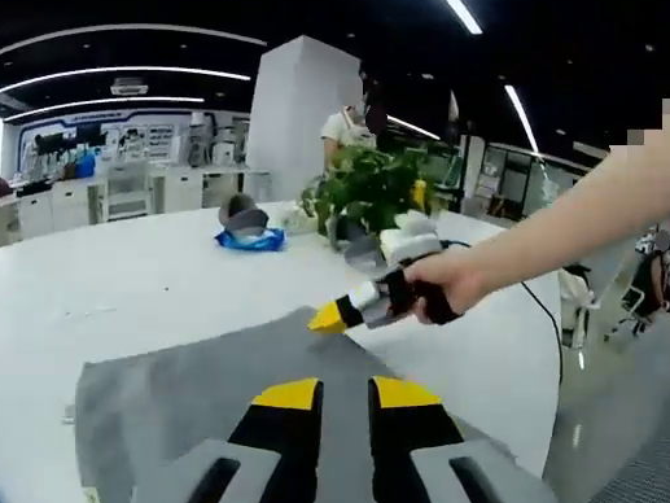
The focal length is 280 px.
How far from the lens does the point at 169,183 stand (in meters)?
2.22

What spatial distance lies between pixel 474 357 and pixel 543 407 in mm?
135

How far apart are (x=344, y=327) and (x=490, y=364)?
0.740 ft

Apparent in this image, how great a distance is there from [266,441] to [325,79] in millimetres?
3836

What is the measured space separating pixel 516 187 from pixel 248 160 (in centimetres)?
527.9

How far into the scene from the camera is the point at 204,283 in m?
0.47

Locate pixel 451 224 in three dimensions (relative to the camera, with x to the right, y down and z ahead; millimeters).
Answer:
(567, -131, 1250)

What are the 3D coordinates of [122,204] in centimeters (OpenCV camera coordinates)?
(-194.8, -43.0, 191.7)

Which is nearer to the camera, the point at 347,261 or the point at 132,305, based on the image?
the point at 132,305

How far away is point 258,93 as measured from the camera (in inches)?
136.68

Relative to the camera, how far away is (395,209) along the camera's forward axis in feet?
2.09

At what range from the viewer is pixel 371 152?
0.67 m

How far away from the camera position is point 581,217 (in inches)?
6.92

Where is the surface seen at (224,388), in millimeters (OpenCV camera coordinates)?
(-121, 146, 253)

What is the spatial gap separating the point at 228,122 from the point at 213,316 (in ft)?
20.84

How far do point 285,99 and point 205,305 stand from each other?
3305 mm

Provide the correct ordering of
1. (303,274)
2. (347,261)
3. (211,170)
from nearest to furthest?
1. (303,274)
2. (347,261)
3. (211,170)

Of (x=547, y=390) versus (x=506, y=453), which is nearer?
(x=506, y=453)

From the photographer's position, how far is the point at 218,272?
1.677ft

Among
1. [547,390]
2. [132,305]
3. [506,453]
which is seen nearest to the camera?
[506,453]

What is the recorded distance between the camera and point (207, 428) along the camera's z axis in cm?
19.9

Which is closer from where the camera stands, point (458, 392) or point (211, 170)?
point (458, 392)

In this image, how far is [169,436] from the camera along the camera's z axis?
0.18 metres
